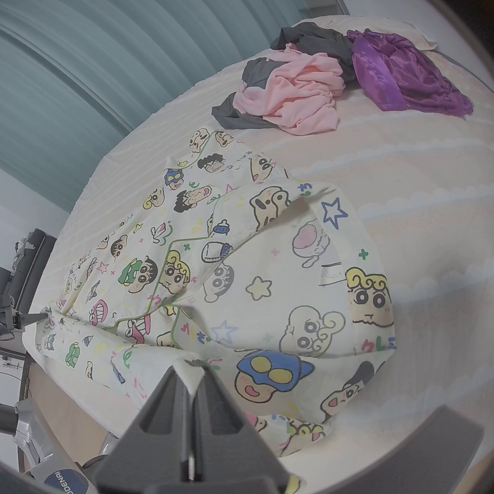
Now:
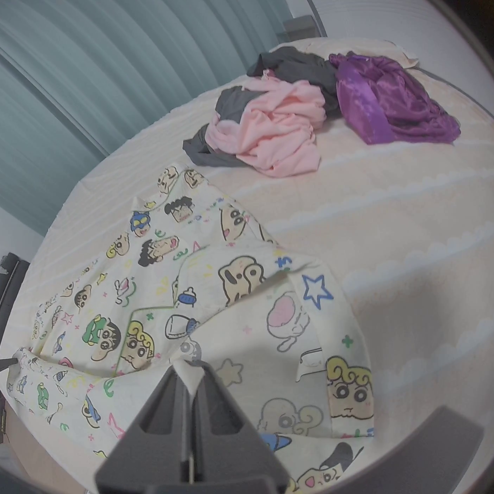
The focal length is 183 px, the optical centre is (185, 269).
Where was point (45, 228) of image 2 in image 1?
[71, 204]
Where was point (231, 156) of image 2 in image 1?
[258, 118]
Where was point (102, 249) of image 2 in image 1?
[136, 205]
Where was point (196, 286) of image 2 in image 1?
[229, 218]
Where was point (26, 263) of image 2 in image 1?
[53, 238]
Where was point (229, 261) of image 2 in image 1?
[258, 192]
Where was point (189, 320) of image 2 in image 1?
[223, 245]
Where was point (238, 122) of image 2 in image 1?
[263, 87]
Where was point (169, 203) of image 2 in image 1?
[201, 159]
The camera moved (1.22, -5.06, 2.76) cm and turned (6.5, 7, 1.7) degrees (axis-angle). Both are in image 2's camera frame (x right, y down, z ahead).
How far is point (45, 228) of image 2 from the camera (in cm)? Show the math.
Same point in image 1: (71, 204)
Lens distortion: too large to triangulate
Depth by eye: about 198.4 cm
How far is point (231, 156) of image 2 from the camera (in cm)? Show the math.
Same point in image 1: (258, 118)
Lens distortion: too large to triangulate
Depth by eye: about 24.9 cm
